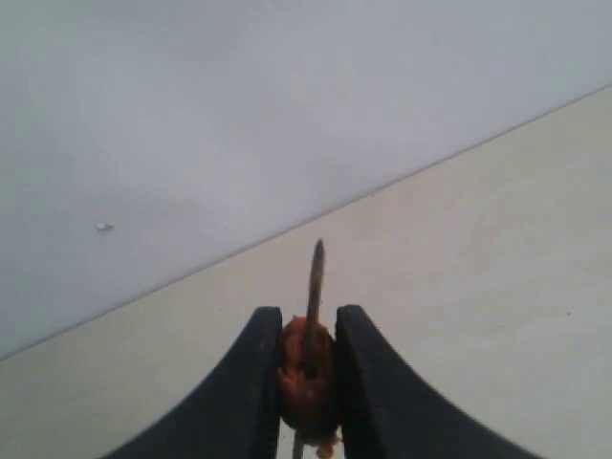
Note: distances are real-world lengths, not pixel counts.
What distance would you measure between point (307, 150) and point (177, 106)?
0.377 feet

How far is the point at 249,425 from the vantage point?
6.9cm

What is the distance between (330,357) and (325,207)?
37.6 cm

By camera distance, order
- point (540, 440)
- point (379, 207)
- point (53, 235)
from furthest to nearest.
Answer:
point (53, 235), point (379, 207), point (540, 440)

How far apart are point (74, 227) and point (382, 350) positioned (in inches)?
18.03

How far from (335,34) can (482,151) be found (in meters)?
0.18

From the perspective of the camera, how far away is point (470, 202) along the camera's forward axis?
0.40 metres

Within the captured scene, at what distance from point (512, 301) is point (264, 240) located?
26.6cm

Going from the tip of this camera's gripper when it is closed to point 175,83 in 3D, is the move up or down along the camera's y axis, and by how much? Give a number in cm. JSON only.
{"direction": "up", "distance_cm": 12.7}

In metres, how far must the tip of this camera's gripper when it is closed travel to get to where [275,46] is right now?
0.25

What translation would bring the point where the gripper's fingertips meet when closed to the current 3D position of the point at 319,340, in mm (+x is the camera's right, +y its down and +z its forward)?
(2, -4, -11)

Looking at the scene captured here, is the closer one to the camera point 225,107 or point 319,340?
point 319,340

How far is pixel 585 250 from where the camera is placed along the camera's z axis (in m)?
0.33

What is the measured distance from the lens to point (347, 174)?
443 mm

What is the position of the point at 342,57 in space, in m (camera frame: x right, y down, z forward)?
(0.027, -0.109, 0.336)

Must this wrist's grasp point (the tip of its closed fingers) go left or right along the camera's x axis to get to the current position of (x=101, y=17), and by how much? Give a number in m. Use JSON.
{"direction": "left", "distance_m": 0.129}

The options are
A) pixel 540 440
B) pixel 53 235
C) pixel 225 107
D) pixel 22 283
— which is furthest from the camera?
pixel 22 283

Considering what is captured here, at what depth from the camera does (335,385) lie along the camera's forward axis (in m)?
0.11

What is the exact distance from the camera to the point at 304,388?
10.0 centimetres

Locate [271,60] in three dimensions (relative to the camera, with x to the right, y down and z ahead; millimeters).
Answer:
(-24, -107, 334)

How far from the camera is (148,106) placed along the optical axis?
36.1 cm

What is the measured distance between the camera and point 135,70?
1.092ft

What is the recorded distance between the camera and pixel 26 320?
0.64 meters

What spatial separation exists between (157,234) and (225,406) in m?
0.45

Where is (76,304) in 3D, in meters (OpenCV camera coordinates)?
(-0.292, 0.120, 0.610)

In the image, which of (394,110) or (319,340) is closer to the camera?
(319,340)

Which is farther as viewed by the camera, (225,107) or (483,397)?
(225,107)
